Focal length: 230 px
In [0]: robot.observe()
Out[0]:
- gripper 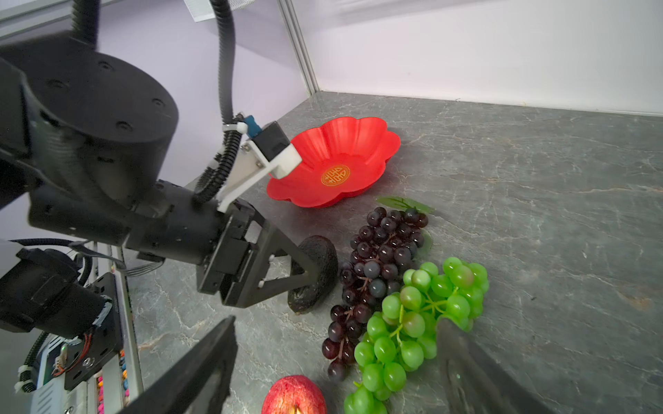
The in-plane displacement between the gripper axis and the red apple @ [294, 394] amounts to 1.3 in to the left and 5.4 in down.
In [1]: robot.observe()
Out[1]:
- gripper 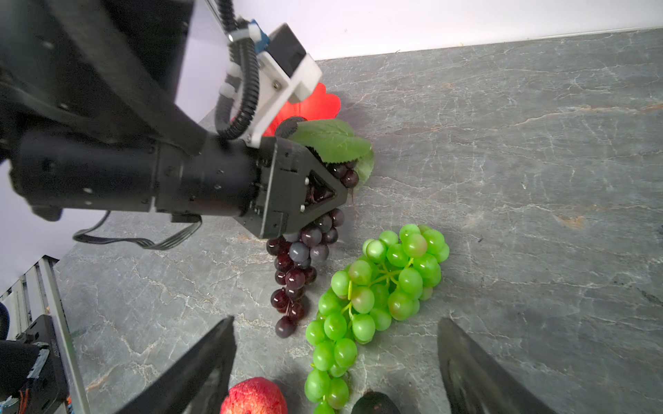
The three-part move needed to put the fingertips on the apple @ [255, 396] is 2.4 in to the left, 4.7 in down and 1.4 in forward.
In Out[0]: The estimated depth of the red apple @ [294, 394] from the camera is 7.6 in.
